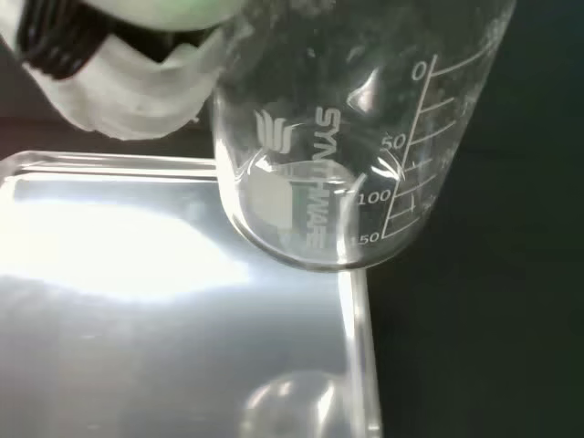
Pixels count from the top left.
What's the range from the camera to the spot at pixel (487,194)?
Roughly 39.1 centimetres.
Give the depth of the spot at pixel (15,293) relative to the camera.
Estimated at 31.8 centimetres.
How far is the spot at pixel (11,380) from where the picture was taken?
It's about 28.5 centimetres away.
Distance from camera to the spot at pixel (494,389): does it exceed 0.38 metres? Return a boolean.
false
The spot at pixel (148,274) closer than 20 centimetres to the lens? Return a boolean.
false
